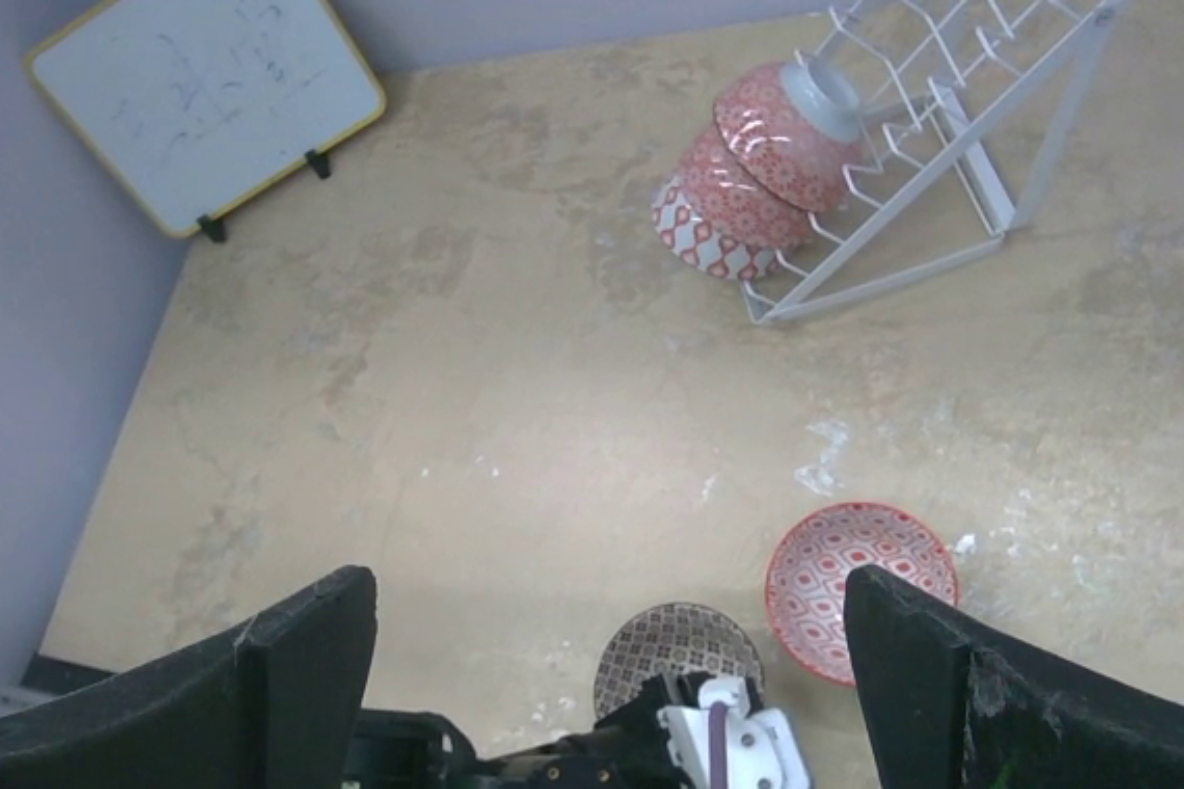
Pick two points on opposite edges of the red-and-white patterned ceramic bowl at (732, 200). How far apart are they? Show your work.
True size ≈ 10.2 cm
Edge pixels: (687, 150), (788, 248)
Size in pixels = √((788 − 687)² + (248 − 150)²) = 141 px
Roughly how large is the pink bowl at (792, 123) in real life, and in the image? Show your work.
True size ≈ 9.0 cm
Edge pixels: (746, 75), (842, 171)
Size in pixels = √((842 − 746)² + (171 − 75)²) = 136 px
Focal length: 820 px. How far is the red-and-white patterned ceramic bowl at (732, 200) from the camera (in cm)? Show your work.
Distance = focal length × true size / size in pixels = 820 × 10.2 / 141 = 59.3 cm
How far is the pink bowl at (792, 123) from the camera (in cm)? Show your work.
Distance = focal length × true size / size in pixels = 820 × 9.0 / 136 = 54.3 cm
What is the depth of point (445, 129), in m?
0.862
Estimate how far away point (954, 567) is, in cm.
55.0
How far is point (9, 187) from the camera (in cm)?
80.3
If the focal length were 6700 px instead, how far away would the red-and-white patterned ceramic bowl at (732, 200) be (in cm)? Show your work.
Distance = focal length × true size / size in pixels = 6700 × 10.2 / 141 = 484.7 cm
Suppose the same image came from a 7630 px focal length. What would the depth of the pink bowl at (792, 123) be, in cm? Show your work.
Distance = focal length × true size / size in pixels = 7630 × 9.0 / 136 = 504.9 cm
